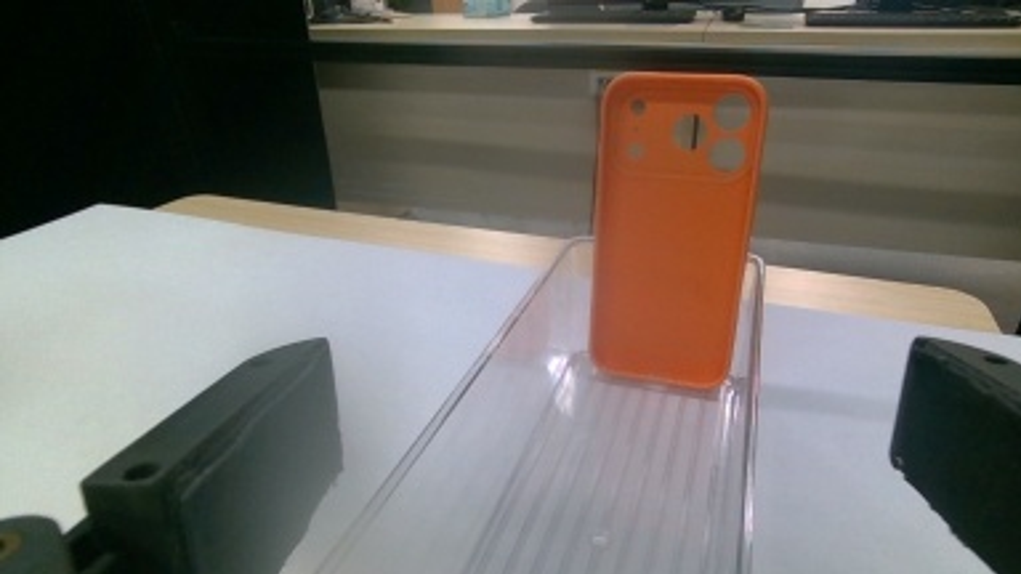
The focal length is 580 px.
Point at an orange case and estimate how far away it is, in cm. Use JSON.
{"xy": [679, 224], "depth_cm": 28.3}
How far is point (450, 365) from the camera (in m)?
0.333
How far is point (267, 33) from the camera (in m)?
1.212
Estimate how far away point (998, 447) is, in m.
0.073
